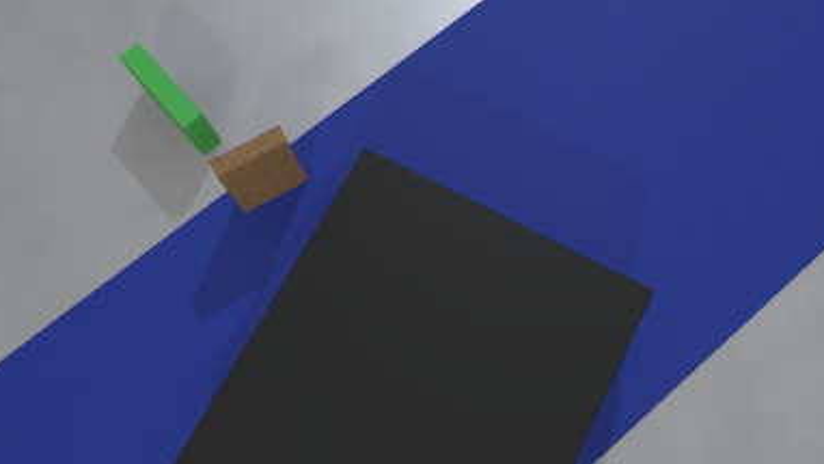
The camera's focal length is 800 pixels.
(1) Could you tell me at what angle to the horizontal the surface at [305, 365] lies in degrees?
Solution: 0
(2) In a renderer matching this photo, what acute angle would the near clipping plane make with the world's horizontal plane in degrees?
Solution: 17
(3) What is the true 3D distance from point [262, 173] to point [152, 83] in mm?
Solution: 73
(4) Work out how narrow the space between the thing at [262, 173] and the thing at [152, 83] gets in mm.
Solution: 30
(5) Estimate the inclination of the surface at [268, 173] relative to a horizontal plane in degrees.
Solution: 90
